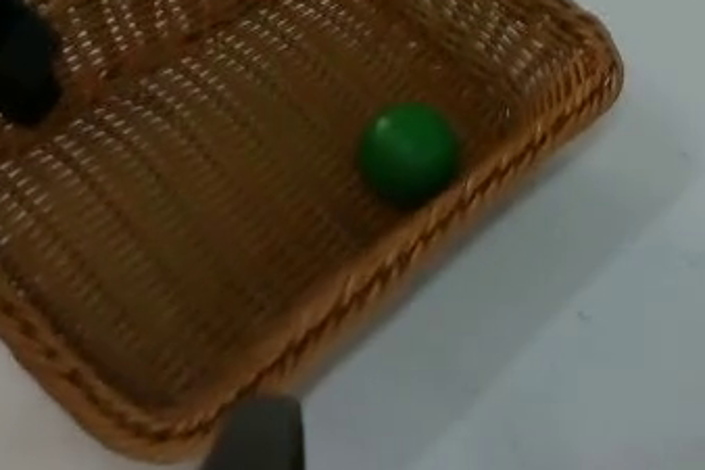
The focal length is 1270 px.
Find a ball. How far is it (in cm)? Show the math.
Pixel: (409, 149)
Edges: (370, 186), (448, 121)
Size in the image = √((448 - 370)² + (186 - 121)²) = 102 px
True size ≈ 4.5 cm
Depth = focal length × true size / size in the image = 1270 × 4.5 / 102 = 56.0 cm
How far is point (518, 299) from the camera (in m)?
0.559
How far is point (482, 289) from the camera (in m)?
0.561
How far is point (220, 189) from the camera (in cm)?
57.3
